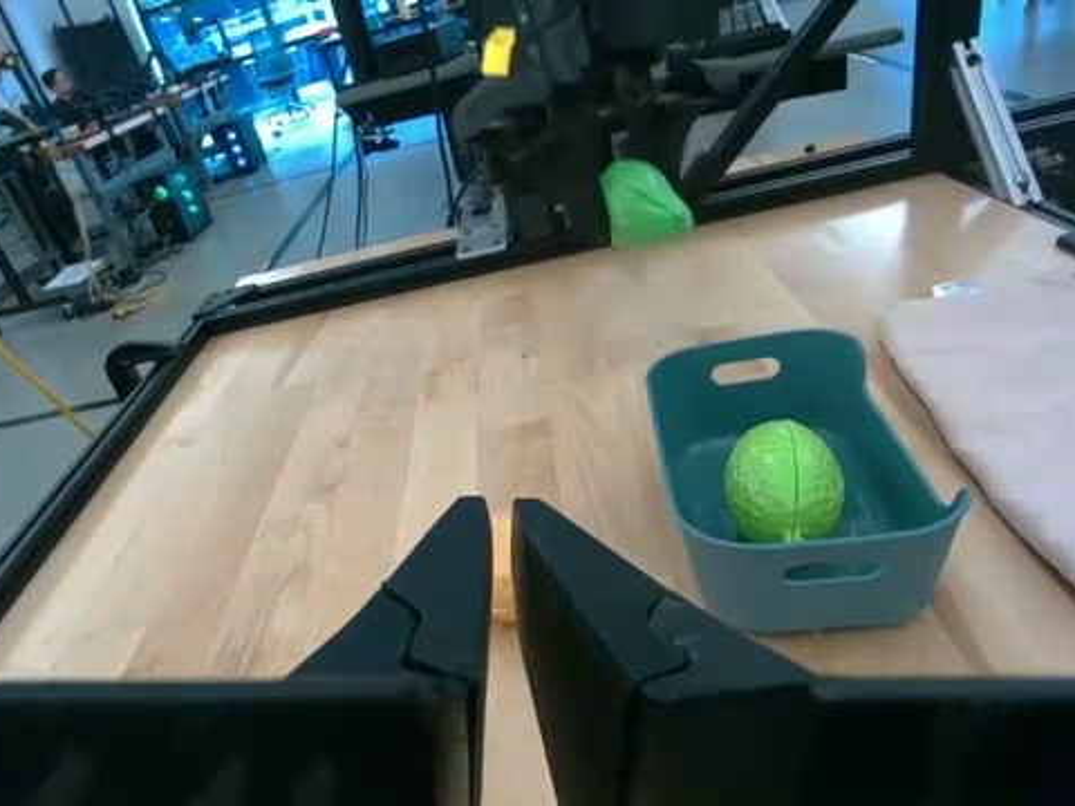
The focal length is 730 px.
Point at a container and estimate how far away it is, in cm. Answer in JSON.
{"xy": [847, 580], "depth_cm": 26.6}
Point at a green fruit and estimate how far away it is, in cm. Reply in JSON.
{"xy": [782, 469], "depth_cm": 30.9}
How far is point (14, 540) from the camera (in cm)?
50.0
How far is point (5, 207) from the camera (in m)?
3.927
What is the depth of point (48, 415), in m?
2.960
